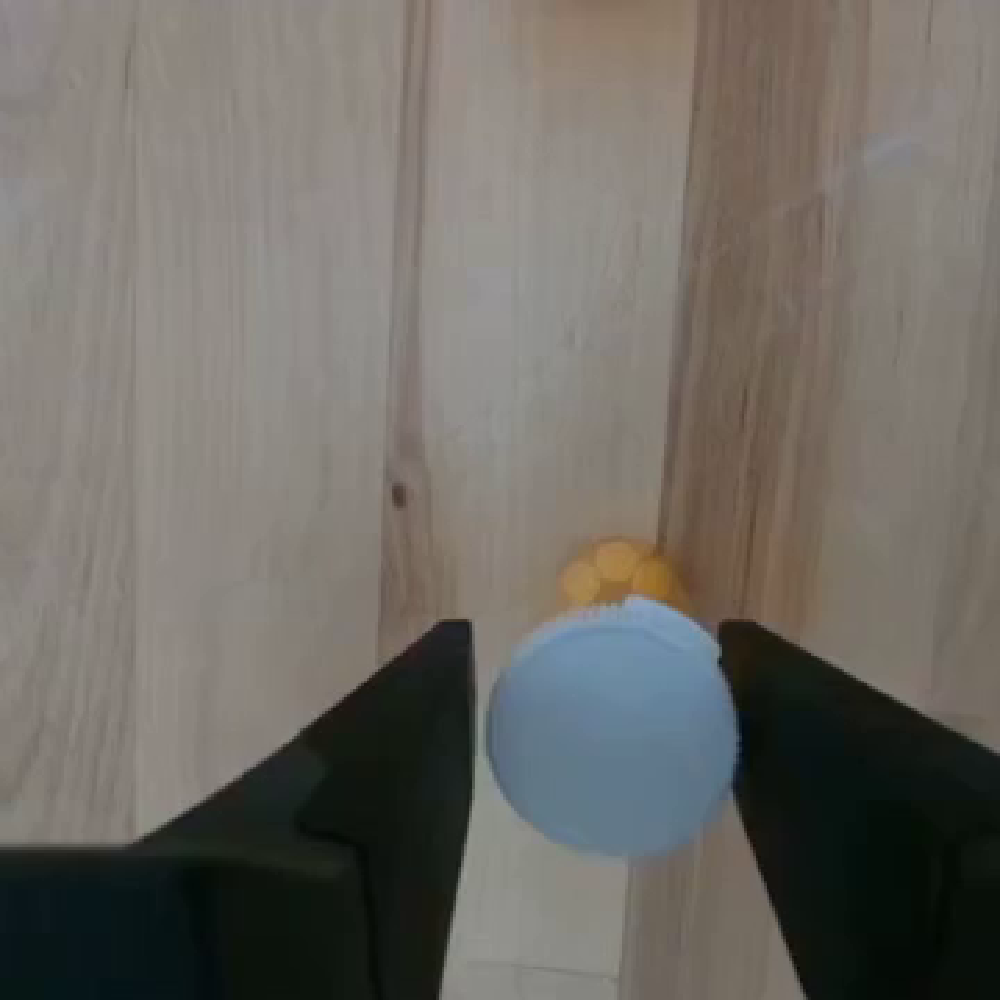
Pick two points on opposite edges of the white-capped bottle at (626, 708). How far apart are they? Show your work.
Actual span ≈ 2.5 cm
Opposite edges: (524, 644), (734, 775)
Apparent span = √((734 - 524)² + (775 - 644)²) = 248 px
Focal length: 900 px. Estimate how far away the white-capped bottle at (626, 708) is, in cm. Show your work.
Depth = focal length · actual span / apparent span = 900 · 2.5 / 248 = 9.1 cm
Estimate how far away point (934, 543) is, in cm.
14.9
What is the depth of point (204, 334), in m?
0.159
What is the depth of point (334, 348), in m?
0.156
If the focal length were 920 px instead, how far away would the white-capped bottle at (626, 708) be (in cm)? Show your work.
Depth = focal length · actual span / apparent span = 920 · 2.5 / 248 = 9.3 cm
